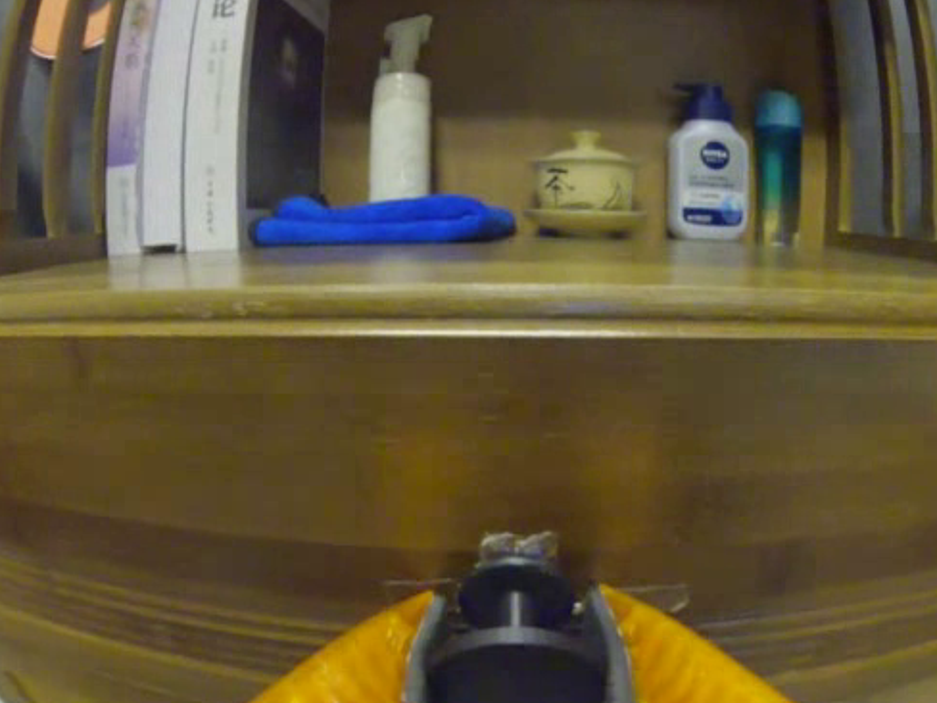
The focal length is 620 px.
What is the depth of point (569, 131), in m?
0.45
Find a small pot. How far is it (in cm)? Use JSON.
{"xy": [580, 177], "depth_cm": 38.9}
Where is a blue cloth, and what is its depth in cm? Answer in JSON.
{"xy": [444, 216], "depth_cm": 33.9}
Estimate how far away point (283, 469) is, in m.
0.14
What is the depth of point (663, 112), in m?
0.45
